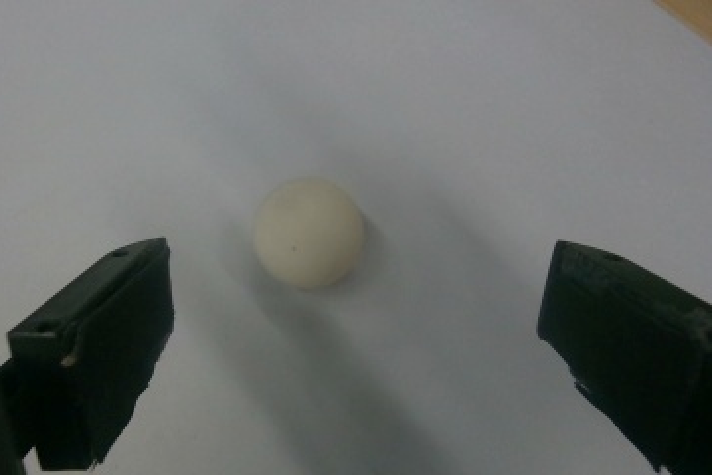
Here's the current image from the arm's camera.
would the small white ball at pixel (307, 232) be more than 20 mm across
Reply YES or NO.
YES
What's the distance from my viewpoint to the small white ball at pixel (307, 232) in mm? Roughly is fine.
139
